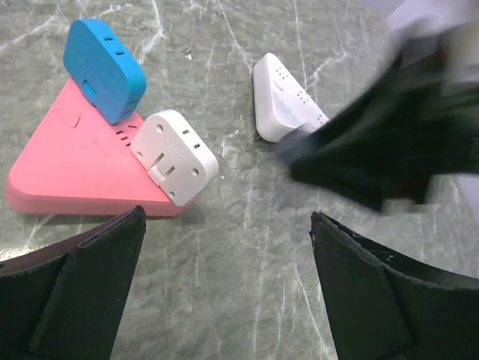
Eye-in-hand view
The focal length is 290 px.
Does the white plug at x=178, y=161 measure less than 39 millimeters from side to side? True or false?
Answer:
false
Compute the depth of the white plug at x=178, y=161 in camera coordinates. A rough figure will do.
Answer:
0.21 meters
